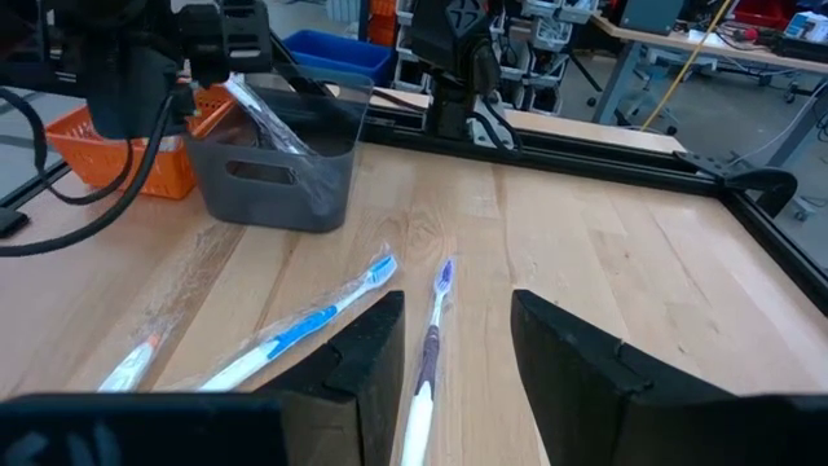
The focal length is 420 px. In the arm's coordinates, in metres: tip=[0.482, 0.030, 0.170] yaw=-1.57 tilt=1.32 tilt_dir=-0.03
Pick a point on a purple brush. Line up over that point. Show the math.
Purple brush: at (430, 338)
Where the gripper would land: below the picture
Gap right in the picture ≈ 0.016 m
Gap up in the picture ≈ 0.125 m
Picture right, in the arm's axes = (cos(yaw), sin(yaw)) = (cos(-1.57), sin(-1.57)) = (0.001, -1.000)
Picture up, in the arm's axes = (-sin(yaw), cos(yaw)) = (1.000, 0.001)
Move = gap right × picture right + gap up × picture up = 0.016 × (0.001, -1.000) + 0.125 × (1.000, 0.001) = (0.125, -0.016) m
Target = tip + move = (0.482, 0.030) + (0.125, -0.016) = (0.607, 0.014) m
Length of the move = √(0.125² + (-0.016)²) = 0.126 m
Already lined up (within 0.02 m)? 0.126 ≥ 0.02, so no
